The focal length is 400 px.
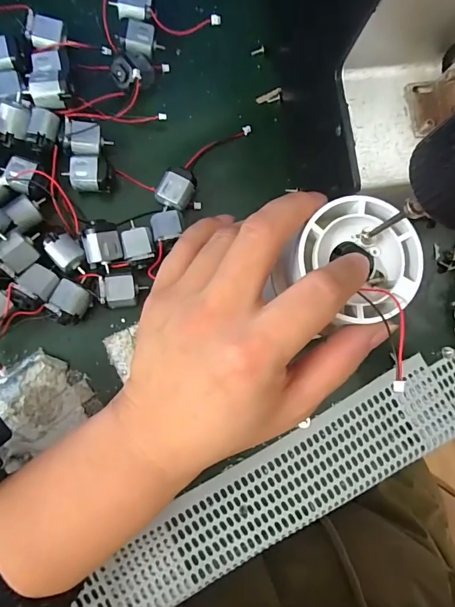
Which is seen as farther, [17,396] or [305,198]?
[17,396]

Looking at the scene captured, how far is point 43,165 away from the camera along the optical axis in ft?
0.733

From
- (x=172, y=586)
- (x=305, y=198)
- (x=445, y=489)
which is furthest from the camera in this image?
(x=445, y=489)

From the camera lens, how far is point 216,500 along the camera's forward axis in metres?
0.233

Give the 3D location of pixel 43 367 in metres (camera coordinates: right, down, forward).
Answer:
(-0.105, 0.036, 0.229)

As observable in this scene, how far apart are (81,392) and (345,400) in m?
0.158

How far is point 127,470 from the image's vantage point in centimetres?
16.5

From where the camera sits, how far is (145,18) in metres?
0.240

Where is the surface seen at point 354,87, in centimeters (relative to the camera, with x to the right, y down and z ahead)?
(5.7, -9.7, 18.0)

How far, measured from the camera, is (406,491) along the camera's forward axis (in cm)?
36.5

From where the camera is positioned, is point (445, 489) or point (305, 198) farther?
point (445, 489)

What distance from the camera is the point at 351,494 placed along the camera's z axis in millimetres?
239

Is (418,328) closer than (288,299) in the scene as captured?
No

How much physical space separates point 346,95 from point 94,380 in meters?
0.197

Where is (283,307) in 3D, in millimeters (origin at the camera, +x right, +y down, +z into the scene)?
(20, 1, 143)

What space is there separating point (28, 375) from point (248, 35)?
251 mm

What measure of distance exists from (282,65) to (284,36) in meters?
0.018

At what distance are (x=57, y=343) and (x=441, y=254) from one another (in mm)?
248

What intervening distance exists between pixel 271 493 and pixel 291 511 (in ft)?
0.051

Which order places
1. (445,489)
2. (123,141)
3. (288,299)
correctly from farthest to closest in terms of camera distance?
1. (445,489)
2. (123,141)
3. (288,299)

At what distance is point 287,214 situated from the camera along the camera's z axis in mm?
159

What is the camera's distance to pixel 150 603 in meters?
0.221

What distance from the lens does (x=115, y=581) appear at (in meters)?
0.222
